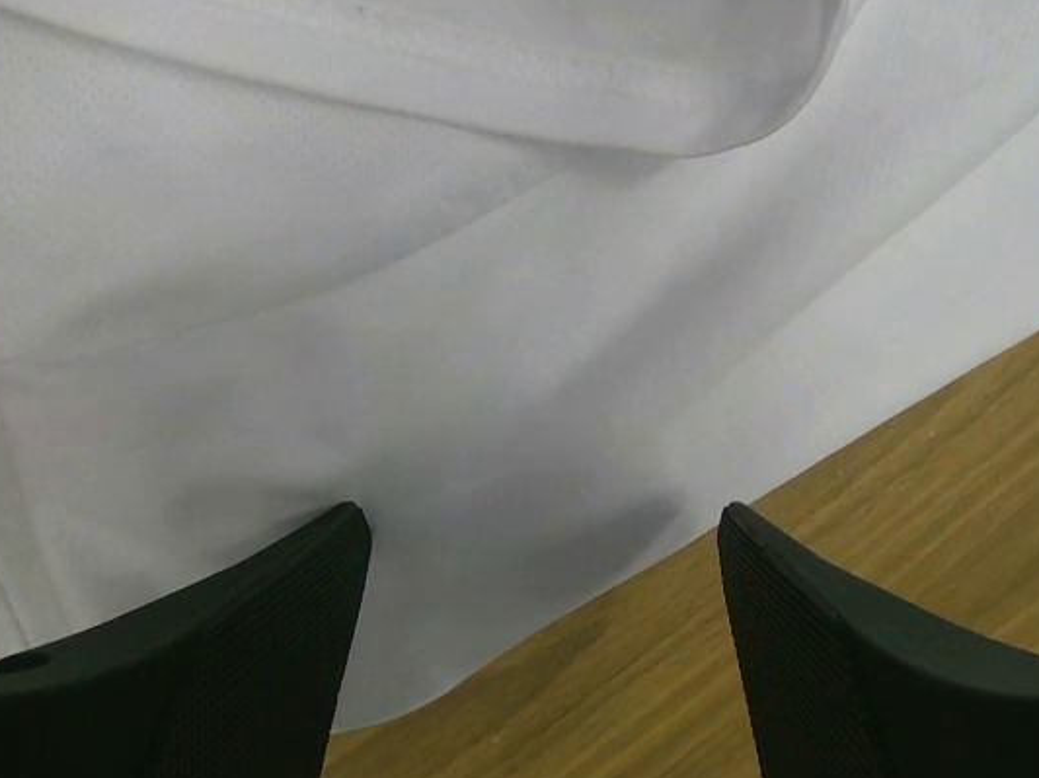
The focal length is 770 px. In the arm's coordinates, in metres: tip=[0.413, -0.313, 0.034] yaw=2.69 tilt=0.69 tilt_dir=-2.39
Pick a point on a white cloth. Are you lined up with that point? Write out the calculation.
White cloth: pixel (260, 297)
Going straight down, the gripper lands at: (523, 500)
Gap right in the picture ≈ -0.048 m
Gap up in the picture ≈ 0.044 m
Picture right, in the arm's axes = (cos(yaw), sin(yaw)) = (cos(2.69), sin(2.69)) = (-0.900, 0.436)
Picture up, in the arm's axes = (-sin(yaw), cos(yaw)) = (-0.436, -0.900)
Move = gap right × picture right + gap up × picture up = -0.048 × (-0.900, 0.436) + 0.044 × (-0.436, -0.900) = (0.024, -0.061) m
New position = tip + move = (0.413, -0.313) + (0.024, -0.061) = (0.437, -0.374) m
Distance to move = √(0.024² + (-0.061)²) = 0.066 m
Lined up (within 0.02 m)? 0.066 ≥ 0.02, so no
